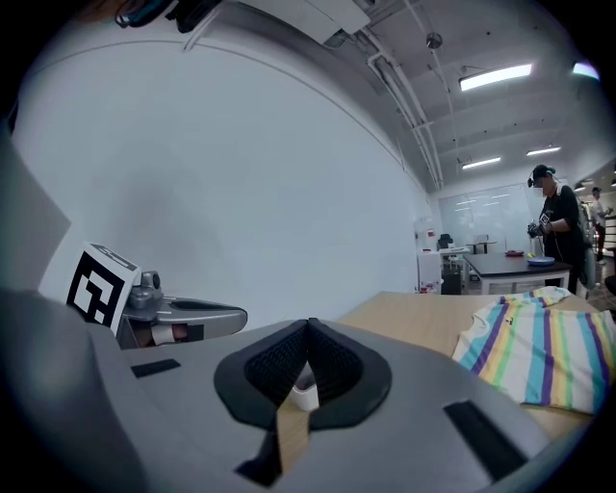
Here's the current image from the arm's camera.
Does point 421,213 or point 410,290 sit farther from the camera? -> point 421,213
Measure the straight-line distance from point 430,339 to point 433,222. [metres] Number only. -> 1.76
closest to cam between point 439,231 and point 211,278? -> point 211,278
